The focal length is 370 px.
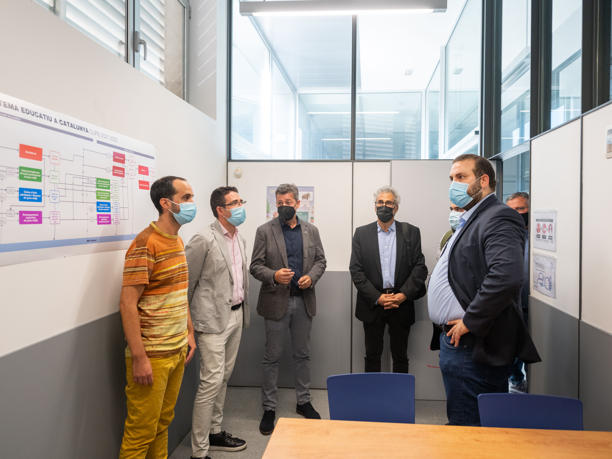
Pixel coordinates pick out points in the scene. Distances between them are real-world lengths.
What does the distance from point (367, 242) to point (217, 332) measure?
137 centimetres

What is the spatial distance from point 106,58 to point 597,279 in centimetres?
258

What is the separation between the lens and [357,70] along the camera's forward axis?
3.59m

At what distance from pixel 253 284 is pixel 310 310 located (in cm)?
81

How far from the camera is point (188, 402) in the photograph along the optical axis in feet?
8.90

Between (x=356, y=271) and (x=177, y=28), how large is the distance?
8.31 ft

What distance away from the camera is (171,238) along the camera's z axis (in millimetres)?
1941

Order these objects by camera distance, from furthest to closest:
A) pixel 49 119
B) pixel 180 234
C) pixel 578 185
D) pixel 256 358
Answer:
pixel 256 358, pixel 180 234, pixel 578 185, pixel 49 119

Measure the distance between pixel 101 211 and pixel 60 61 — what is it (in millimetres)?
674

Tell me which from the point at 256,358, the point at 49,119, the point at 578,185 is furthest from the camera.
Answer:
the point at 256,358

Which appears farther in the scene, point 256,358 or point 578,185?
point 256,358

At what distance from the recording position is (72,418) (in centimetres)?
169

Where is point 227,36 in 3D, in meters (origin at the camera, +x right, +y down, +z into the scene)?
(-0.76, -1.87, 3.58)

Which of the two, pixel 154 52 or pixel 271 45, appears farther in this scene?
pixel 271 45

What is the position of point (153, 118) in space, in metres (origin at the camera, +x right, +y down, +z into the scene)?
(-0.95, -0.69, 2.30)

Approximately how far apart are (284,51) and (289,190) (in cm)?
178

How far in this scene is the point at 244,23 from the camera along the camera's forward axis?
3.71 m

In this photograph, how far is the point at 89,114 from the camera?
175 centimetres

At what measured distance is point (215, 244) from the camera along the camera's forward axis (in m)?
2.36

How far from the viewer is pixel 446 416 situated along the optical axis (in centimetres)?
300

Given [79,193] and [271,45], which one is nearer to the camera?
[79,193]

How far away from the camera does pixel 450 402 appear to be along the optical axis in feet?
5.86

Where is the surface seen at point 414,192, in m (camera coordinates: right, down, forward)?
(0.98, -0.33, 3.34)
